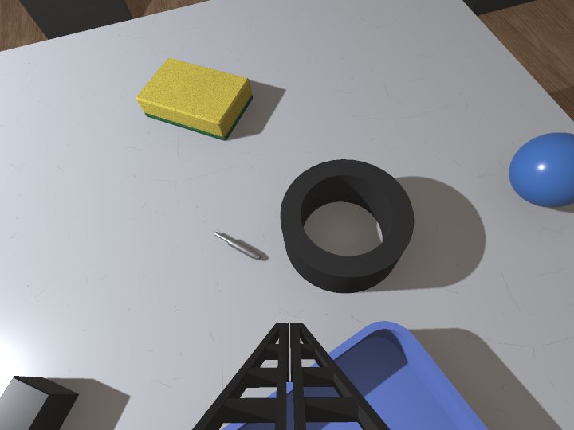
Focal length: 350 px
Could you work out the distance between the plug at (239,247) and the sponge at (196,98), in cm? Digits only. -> 18.0
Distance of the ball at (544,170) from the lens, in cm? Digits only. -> 29.0
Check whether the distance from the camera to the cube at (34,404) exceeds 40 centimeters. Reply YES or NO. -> NO
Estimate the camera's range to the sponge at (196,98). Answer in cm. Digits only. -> 38.9
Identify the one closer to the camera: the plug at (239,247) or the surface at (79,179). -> plug at (239,247)
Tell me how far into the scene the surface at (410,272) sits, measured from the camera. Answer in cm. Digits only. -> 31.3
